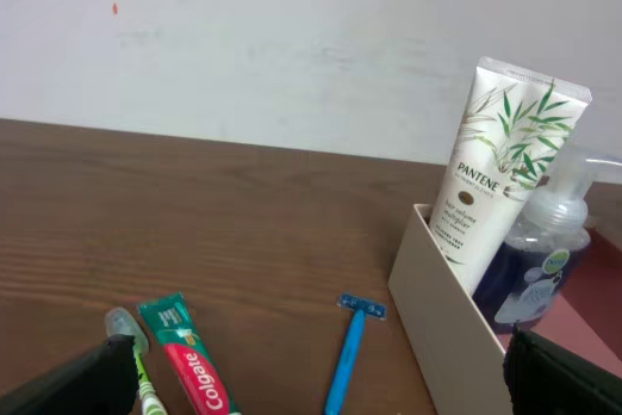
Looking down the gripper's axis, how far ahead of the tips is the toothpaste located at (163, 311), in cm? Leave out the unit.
15.8

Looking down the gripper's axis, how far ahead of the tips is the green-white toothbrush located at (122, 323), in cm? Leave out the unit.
13.1

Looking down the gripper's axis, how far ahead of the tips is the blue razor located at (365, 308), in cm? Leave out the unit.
19.4

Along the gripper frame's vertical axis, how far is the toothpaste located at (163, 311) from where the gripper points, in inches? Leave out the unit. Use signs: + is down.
+4.8

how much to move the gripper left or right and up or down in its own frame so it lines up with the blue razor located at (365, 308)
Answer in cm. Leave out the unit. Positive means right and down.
+4.4, +14.7

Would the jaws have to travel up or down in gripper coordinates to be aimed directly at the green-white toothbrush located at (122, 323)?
down

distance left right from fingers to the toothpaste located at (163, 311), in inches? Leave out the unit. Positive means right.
-4.4

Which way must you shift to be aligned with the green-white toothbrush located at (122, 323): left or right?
left

